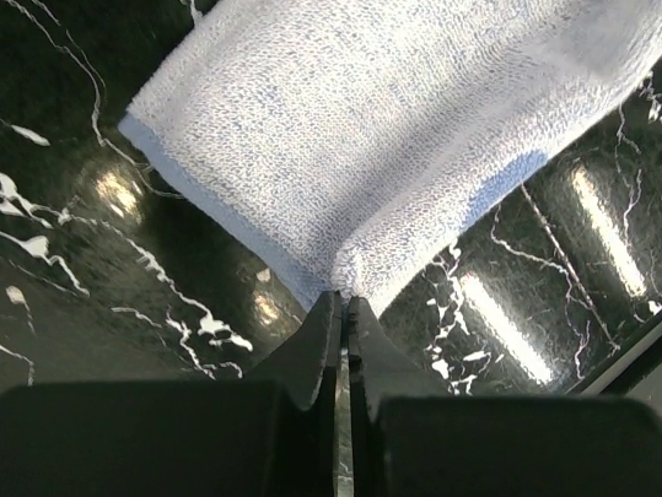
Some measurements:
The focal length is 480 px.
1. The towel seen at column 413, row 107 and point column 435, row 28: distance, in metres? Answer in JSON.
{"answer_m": 0.027}
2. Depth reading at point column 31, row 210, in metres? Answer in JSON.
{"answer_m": 0.169}
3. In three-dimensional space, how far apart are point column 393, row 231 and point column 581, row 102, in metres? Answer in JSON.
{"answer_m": 0.069}
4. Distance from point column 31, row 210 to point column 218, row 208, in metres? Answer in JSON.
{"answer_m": 0.067}
